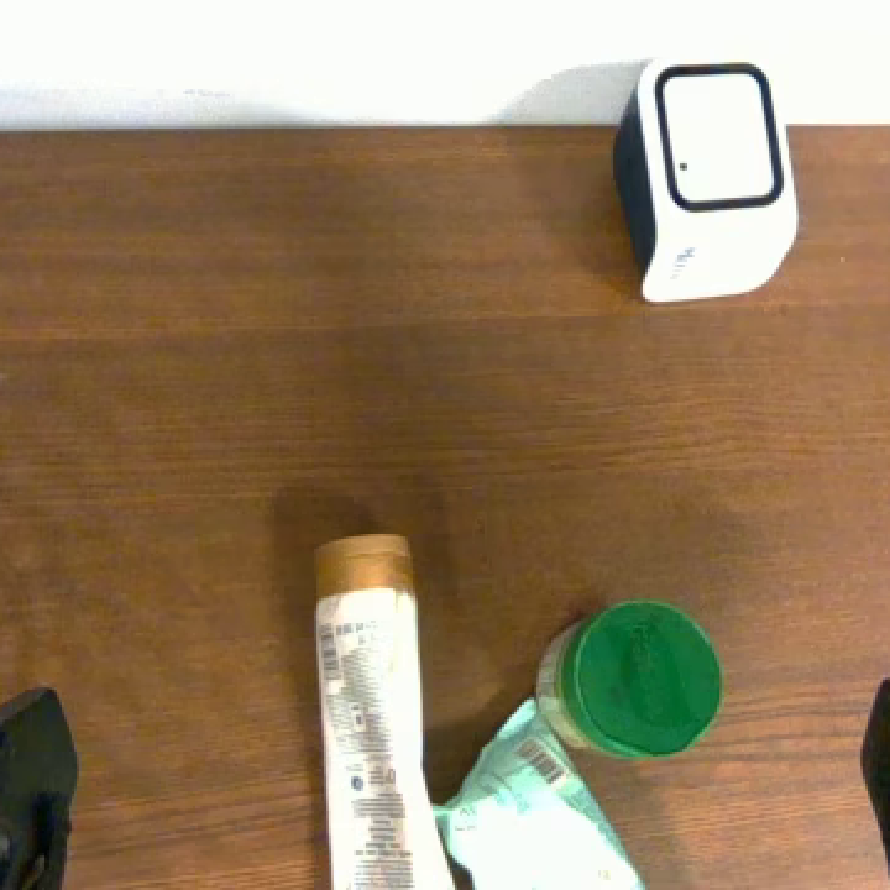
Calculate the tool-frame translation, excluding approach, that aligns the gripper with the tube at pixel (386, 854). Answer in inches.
It's 1.5 in left and 9.5 in down.

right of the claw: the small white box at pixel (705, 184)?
yep

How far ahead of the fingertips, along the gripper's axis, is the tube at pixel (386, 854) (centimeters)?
16.5 cm in the pointing direction.

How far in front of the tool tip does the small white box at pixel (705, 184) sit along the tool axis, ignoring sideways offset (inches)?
16.2 in or so.

